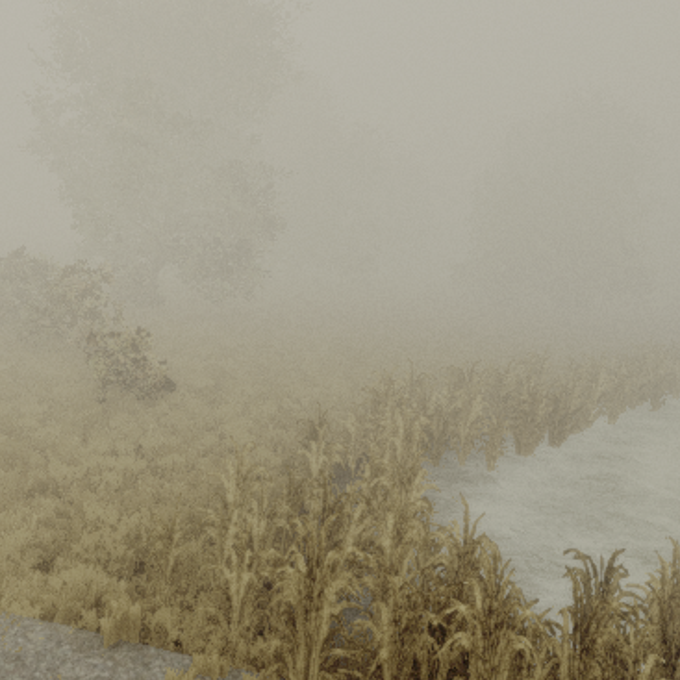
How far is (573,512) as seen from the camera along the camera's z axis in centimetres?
1353

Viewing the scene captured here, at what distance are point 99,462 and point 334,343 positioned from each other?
14.6 metres

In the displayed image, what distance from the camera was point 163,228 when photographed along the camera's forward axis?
96.6 feet

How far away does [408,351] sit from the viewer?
25755mm

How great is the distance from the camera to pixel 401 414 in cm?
1377

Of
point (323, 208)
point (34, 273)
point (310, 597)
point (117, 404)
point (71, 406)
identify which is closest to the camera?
point (310, 597)

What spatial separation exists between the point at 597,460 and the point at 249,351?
37.5ft

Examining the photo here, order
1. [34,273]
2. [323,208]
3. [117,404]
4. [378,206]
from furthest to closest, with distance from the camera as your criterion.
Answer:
[378,206] > [323,208] > [34,273] > [117,404]

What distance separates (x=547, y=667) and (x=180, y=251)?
84.5 feet

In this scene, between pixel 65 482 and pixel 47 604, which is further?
pixel 65 482

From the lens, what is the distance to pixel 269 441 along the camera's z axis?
538 inches

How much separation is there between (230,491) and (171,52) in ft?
80.5

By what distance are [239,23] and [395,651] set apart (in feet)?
81.4

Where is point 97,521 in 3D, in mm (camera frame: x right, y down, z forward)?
(-3649, 2619, 9239)

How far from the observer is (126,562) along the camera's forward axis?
8147 millimetres

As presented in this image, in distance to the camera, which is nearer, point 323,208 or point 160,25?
point 160,25

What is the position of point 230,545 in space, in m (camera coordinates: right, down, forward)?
(-1.46, 2.61, 8.29)

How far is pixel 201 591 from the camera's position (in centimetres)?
827

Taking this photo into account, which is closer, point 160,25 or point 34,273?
point 34,273
